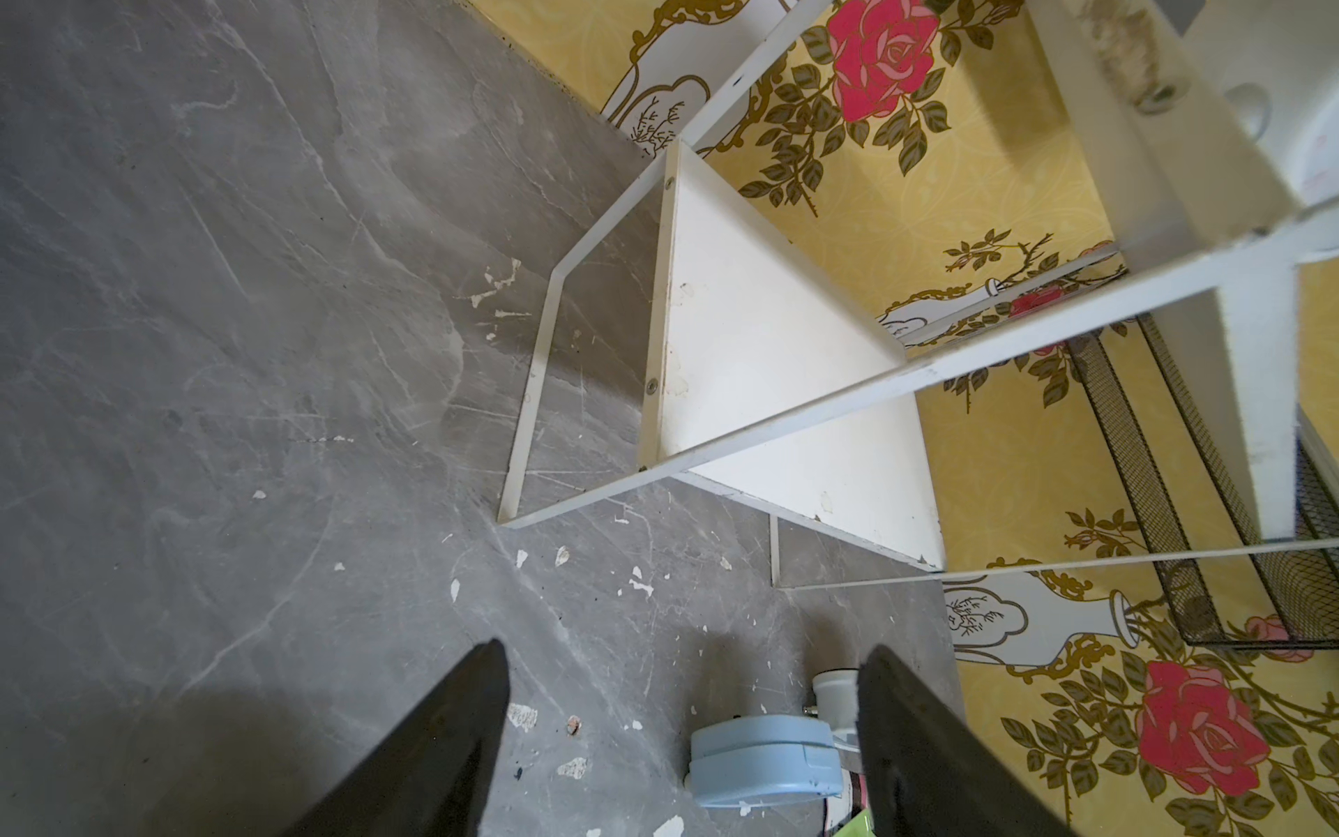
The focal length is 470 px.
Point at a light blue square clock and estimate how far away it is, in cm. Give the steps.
Pixel: (764, 757)
Edges: (688, 774), (836, 747)
Span in pixels = √((836 − 688)² + (774 − 747)²) = 150 px
Actual span ≈ 10.2 cm
Depth = focal length × actual span ÷ span in pixels = 470 × 10.2 ÷ 150 = 32.0 cm
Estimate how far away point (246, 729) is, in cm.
20.5
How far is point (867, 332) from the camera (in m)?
0.399
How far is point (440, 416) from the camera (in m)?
0.300
